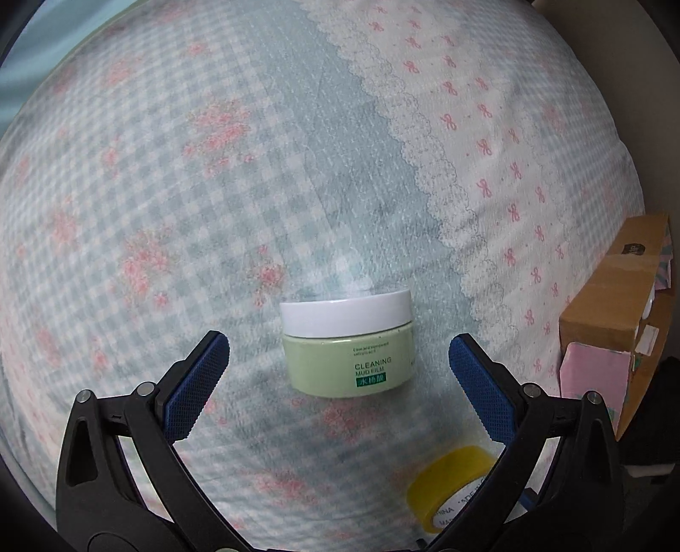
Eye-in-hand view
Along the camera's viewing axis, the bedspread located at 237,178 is 15.2 cm out.
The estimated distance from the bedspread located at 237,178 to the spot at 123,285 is 11.2 cm.
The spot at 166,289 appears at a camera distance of 14.1 cm.
